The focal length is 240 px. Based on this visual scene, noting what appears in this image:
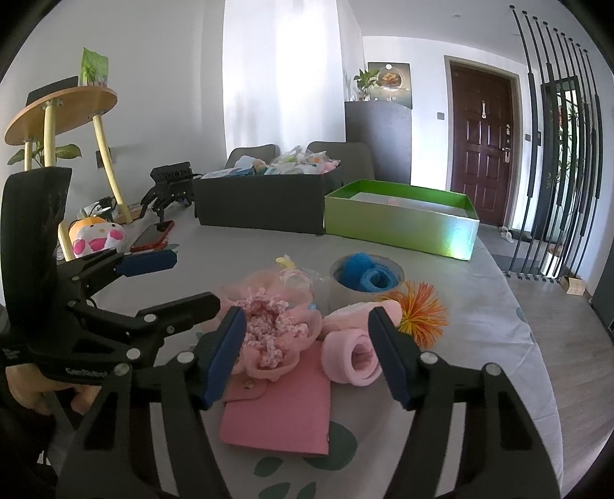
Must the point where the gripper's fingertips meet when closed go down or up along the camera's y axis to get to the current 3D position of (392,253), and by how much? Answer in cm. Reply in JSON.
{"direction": "up", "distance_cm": 3.1}

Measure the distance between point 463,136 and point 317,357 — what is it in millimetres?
3038

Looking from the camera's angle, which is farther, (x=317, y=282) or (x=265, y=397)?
(x=317, y=282)

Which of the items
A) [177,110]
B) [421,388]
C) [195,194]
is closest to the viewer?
[421,388]

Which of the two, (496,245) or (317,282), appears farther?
(496,245)

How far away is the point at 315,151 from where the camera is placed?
4.199ft

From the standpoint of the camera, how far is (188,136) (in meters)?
1.185

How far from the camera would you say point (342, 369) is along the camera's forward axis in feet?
0.473

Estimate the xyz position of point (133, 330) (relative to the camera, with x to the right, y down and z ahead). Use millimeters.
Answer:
(-84, 39, 85)

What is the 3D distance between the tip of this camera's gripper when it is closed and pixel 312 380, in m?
0.062

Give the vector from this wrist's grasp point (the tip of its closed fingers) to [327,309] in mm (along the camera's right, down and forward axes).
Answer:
(19, 28, 119)

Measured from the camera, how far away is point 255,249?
398 mm

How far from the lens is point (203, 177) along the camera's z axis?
477mm

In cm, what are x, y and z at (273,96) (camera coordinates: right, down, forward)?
(-22.4, -97.0, 126.4)

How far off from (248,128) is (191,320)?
62.58 inches

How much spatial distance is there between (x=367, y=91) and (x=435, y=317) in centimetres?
156.3

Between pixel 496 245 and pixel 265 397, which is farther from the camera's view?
pixel 496 245

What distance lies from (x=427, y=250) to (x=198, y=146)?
1443 mm

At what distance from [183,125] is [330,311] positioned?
4.635ft

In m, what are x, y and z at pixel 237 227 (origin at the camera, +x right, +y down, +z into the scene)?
(-0.155, -0.049, 0.497)

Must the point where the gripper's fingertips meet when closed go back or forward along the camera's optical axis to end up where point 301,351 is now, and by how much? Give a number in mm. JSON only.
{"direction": "forward", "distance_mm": 45}

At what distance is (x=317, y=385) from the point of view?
148 mm

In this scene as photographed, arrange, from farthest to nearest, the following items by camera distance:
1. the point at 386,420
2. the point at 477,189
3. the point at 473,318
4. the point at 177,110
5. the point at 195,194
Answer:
the point at 477,189, the point at 177,110, the point at 195,194, the point at 473,318, the point at 386,420

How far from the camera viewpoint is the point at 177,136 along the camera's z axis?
1.101 meters

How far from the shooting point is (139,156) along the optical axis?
903 mm

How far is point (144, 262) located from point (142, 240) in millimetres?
362

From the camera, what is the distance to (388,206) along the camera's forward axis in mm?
350
